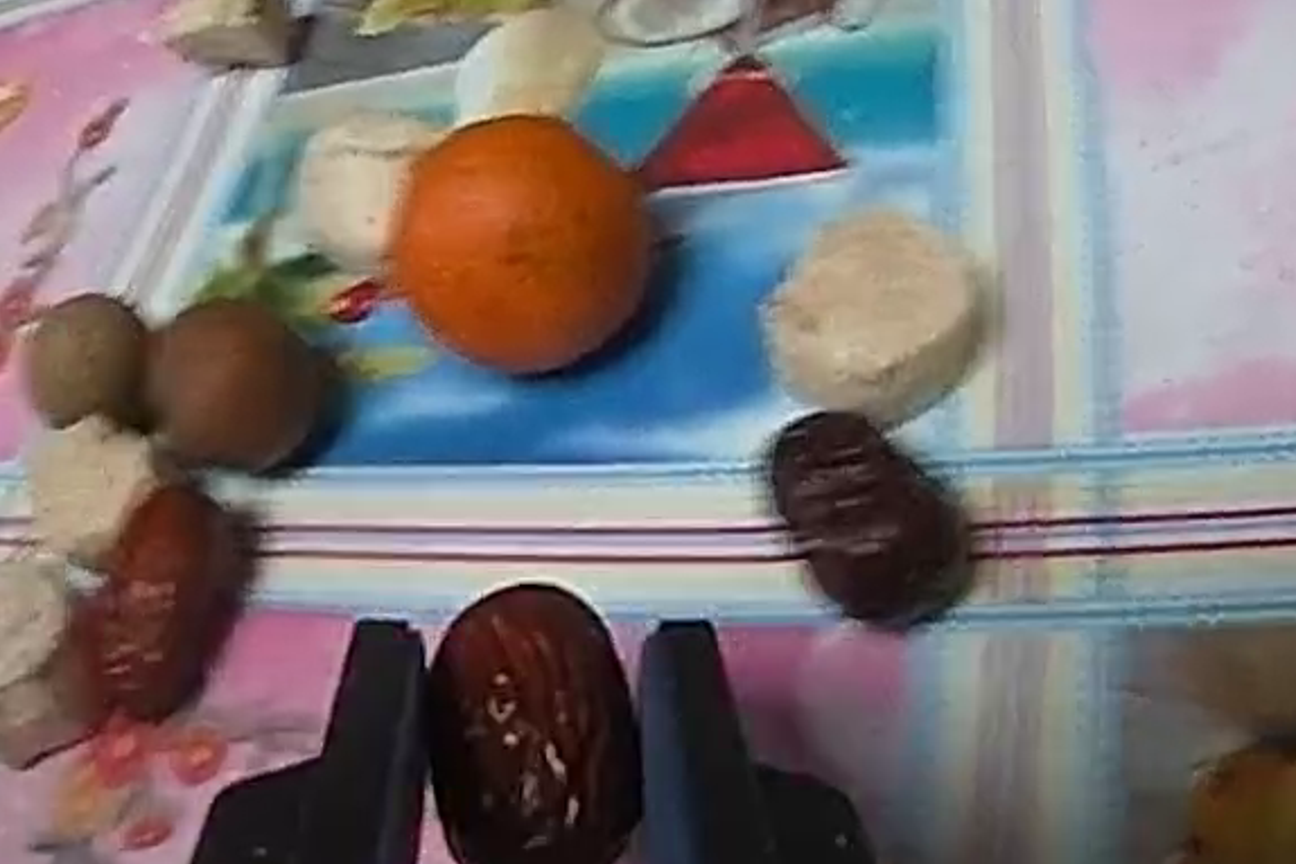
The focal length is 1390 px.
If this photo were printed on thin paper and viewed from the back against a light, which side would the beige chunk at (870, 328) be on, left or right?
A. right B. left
B
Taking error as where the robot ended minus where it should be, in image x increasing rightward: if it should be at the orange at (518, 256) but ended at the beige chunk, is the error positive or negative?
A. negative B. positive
B
